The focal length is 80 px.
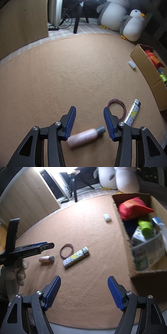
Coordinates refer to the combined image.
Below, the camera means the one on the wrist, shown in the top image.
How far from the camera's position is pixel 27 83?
16.2 cm

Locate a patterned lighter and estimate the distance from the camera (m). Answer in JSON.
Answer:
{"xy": [132, 113], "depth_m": 0.149}

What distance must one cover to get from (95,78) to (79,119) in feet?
0.334

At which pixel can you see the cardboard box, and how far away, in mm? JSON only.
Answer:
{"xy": [147, 69], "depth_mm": 202}

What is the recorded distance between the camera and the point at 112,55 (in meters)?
0.246

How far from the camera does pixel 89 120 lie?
14.4 cm

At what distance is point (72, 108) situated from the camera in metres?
0.111

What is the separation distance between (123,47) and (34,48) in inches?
13.93

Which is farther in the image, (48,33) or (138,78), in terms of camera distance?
(48,33)

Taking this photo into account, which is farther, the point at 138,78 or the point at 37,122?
the point at 138,78

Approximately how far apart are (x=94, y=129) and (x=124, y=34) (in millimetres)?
441

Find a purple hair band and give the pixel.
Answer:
[117, 106]

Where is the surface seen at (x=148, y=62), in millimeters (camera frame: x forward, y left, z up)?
(190, -211, 75)

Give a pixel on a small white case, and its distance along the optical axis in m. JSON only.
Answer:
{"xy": [132, 64], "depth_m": 0.229}

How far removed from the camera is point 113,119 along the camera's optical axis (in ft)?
0.273

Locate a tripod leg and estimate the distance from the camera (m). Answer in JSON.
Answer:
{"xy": [77, 21], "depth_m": 0.264}

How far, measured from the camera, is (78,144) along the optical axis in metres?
0.105

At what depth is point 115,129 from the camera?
0.223ft

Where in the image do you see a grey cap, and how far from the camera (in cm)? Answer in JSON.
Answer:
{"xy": [101, 130], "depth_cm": 12.4}

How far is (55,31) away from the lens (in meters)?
0.291

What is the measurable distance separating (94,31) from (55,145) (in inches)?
16.58

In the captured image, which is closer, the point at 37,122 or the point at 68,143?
the point at 68,143

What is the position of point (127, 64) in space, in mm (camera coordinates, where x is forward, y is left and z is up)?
(237, -151, 67)
